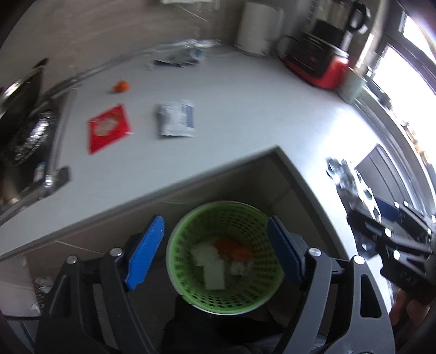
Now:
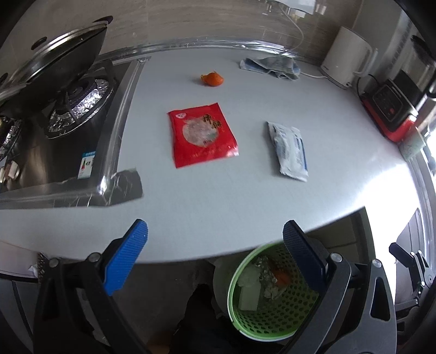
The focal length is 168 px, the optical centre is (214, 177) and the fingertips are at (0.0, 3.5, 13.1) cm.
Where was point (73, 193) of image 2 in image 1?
[32, 193]
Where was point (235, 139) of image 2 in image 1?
[129, 123]
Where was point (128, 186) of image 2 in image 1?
[62, 177]
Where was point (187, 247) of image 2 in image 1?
[94, 206]
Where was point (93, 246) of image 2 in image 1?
[43, 225]
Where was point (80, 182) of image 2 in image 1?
[35, 184]
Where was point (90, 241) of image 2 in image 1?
[40, 223]
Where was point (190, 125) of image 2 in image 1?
[100, 124]
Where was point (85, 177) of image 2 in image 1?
[39, 179]
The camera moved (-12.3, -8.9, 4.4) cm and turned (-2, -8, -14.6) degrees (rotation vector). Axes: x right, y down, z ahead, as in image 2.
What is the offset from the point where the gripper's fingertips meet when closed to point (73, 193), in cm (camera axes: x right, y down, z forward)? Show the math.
Match in image 1: (32, 193)
Lens distortion: too large to triangulate
Depth by eye ≈ 18.5 cm
Right of the camera ≈ -21.3 cm
Down from the camera ≈ 2.5 cm
Offset = (right, down, depth) - fingertips = (-21.3, 2.5, 18.5) - (0.0, 3.5, 13.1) = (-21.3, -1.0, 5.4) cm
Between the fingers? no
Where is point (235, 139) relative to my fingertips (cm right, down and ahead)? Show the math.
Match in image 1: (129, 123)
Lens distortion: too large to triangulate
Depth by eye ≈ 24.7 cm
Right of the camera = (x - centre x) · depth / focal length = (235 - 214) · 24.7 / 168 = 3.1 cm
Down from the camera = (y - centre y) · depth / focal length = (139 - 177) · 24.7 / 168 = -5.6 cm
Offset = (right, down, depth) - fingertips = (3.1, -5.6, 24.7) - (0.0, 3.5, 13.1) = (3.1, -9.1, 11.6) cm
Between the fingers? no
